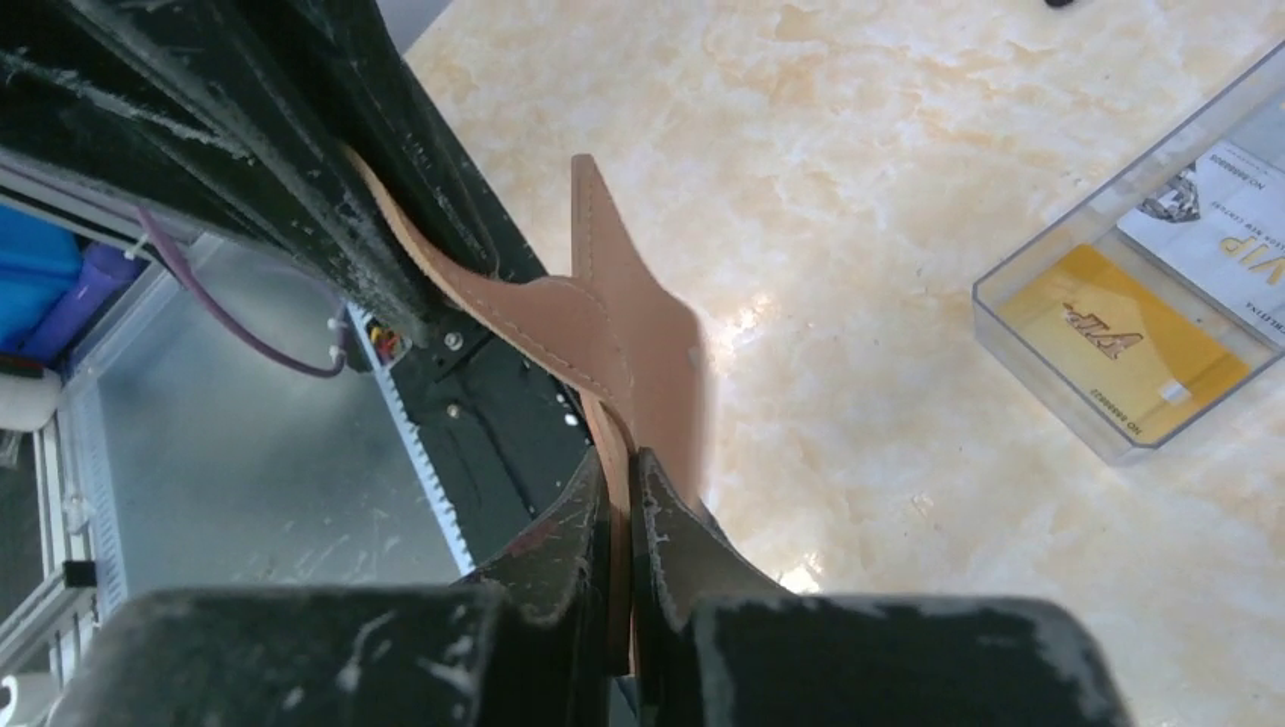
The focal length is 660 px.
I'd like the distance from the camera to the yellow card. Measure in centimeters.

Approx. 28.3 centimeters.

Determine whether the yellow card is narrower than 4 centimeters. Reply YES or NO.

NO.

